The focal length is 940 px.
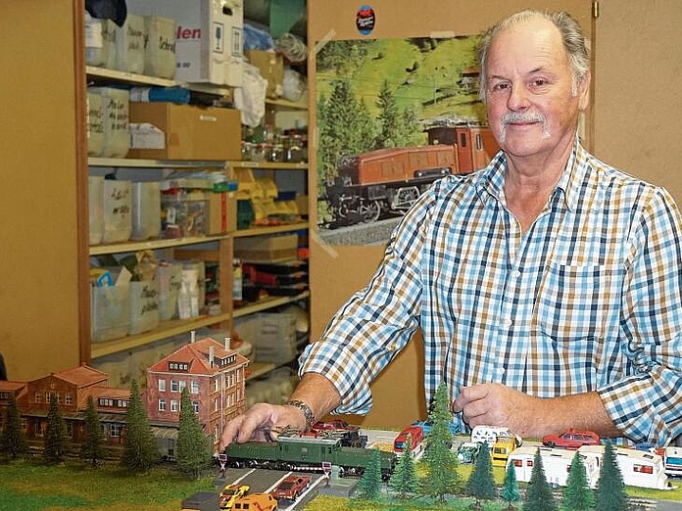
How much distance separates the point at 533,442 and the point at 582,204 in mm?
614

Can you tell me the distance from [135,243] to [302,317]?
188 cm

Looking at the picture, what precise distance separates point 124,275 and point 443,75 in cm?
160

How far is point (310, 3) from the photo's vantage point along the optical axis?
3.29m

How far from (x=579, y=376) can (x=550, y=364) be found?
0.07 m

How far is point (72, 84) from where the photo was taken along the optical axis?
329 cm

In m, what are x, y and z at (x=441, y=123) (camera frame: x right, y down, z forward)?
(0.34, -0.45, 3.22)

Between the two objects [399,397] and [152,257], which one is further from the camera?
[152,257]

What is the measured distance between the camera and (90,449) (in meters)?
1.54

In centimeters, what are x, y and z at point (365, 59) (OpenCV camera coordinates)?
(9, -68, 324)

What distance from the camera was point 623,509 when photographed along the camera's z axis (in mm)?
1262

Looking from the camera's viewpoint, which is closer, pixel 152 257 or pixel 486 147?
pixel 486 147

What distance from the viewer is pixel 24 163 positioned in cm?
314

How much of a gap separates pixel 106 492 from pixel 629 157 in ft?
7.22

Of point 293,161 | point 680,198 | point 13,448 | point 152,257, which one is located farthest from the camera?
point 293,161

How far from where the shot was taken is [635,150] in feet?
9.95

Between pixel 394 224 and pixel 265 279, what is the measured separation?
7.47 ft

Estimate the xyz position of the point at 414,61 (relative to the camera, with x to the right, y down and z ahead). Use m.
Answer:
(0.25, -0.66, 3.19)

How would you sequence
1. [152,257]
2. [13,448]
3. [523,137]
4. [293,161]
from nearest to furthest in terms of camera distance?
[13,448] < [523,137] < [152,257] < [293,161]

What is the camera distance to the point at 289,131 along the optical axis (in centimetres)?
564

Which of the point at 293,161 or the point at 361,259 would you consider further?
the point at 293,161

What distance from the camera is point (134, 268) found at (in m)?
4.06

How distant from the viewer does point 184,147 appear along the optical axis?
164 inches
